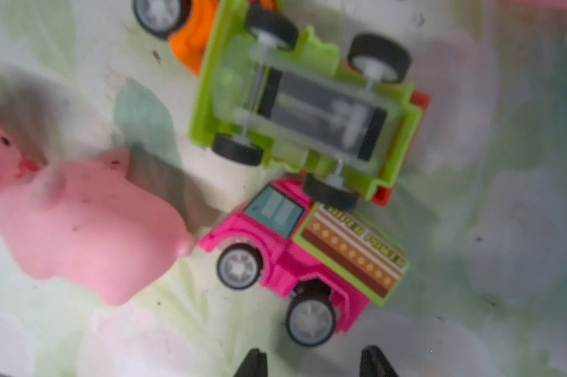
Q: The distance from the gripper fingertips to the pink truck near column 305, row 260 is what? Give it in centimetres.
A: 3.9 centimetres
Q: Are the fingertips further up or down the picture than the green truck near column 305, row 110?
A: down
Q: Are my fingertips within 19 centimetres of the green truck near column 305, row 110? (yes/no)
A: yes
